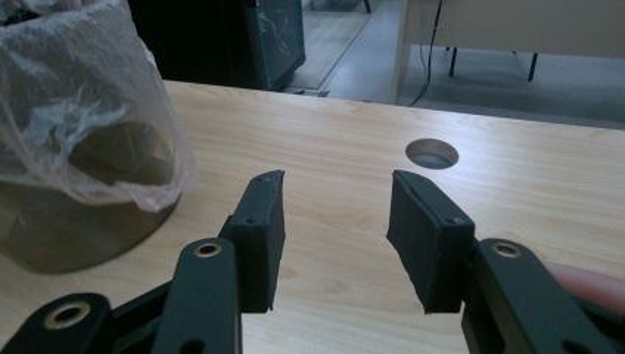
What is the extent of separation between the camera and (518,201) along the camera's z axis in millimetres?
263

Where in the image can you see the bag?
(81, 111)

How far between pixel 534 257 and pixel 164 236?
0.826ft

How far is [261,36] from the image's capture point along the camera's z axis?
147.3 centimetres

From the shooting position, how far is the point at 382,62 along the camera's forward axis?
2032 mm

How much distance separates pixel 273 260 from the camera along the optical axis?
81 mm

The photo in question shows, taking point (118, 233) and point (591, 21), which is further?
point (591, 21)

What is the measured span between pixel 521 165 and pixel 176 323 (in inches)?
12.93

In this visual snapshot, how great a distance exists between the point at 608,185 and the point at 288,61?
165.3 cm

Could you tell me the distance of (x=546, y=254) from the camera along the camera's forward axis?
22.5 cm

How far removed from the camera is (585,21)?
114.3cm

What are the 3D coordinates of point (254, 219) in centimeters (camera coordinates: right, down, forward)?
(-1.4, 1.0, 7.6)

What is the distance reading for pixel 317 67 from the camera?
6.638ft

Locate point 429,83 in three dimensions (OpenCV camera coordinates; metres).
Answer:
(0.663, -0.524, 1.797)

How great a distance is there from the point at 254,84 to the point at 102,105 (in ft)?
4.24

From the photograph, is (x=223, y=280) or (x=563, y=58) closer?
(x=223, y=280)

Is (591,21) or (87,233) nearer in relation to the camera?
(87,233)

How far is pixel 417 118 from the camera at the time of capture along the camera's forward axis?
364mm
